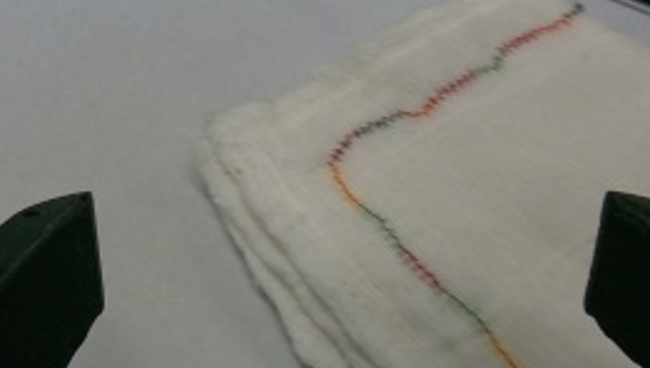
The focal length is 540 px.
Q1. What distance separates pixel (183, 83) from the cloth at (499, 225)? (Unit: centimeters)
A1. approx. 12.0 cm

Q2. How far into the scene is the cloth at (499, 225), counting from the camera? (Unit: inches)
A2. approx. 6.2 in

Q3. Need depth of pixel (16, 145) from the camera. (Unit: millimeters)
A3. approx. 186 mm

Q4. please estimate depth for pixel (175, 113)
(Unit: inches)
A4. approx. 7.5 in

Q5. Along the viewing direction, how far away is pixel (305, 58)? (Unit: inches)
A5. approx. 7.8 in

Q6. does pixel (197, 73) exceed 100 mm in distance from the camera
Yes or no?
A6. yes

